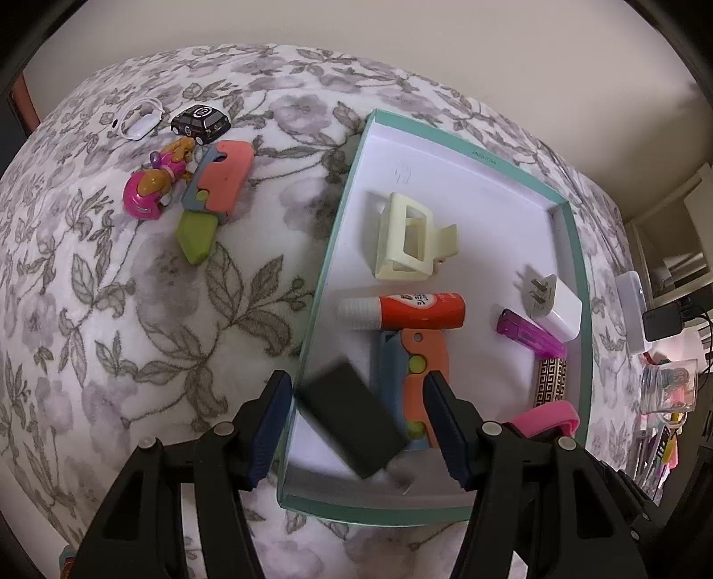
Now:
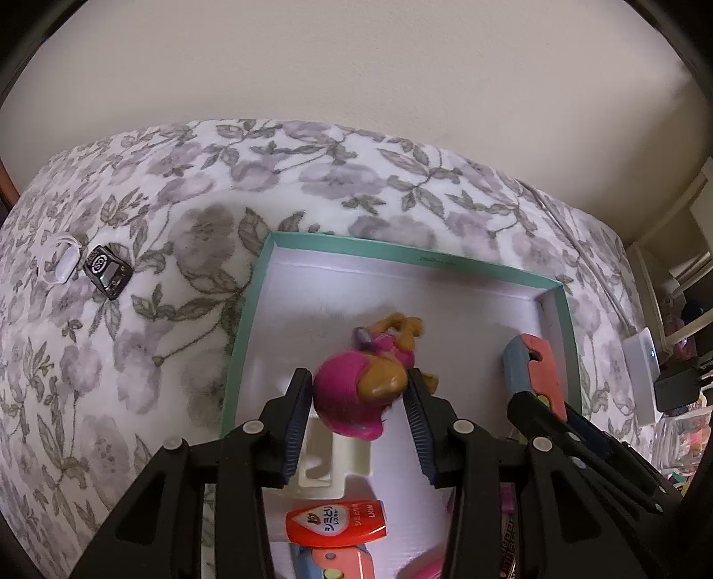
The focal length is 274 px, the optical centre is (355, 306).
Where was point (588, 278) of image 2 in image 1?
[588, 219]
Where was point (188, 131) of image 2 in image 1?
[268, 49]
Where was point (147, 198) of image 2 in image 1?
[237, 85]
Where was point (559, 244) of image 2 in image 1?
[566, 188]
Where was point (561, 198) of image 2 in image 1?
[572, 163]
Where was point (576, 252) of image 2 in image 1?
[579, 199]
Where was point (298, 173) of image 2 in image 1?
[376, 90]
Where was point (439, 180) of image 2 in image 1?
[479, 120]
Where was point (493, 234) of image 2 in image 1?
[517, 162]
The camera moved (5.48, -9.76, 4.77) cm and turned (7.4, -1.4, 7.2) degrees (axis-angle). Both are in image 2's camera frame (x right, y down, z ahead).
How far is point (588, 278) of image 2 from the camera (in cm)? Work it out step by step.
Same point in image 1: (588, 219)
Lens distortion: too large to triangulate
Depth by eye ~ 23.1 cm
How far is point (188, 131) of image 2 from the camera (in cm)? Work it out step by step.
Same point in image 1: (268, 49)
Lens distortion: too large to triangulate
Depth by eye ~ 26.0 cm
